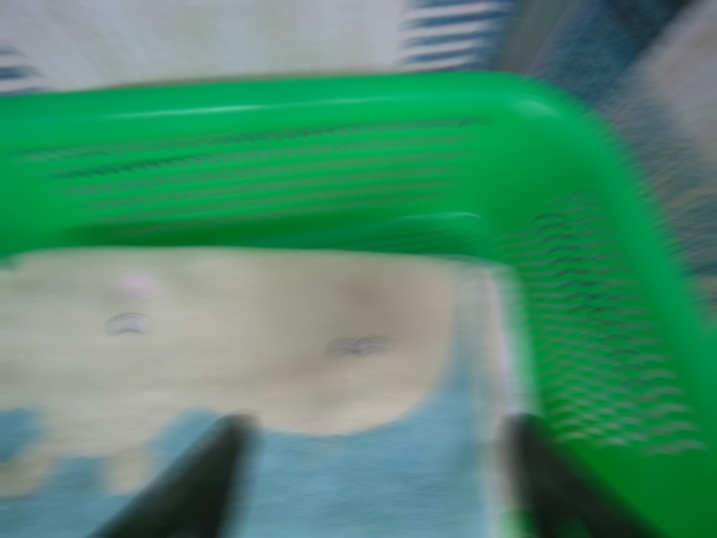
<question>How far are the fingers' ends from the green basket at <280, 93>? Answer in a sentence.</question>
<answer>Distance is 156 millimeters.</answer>
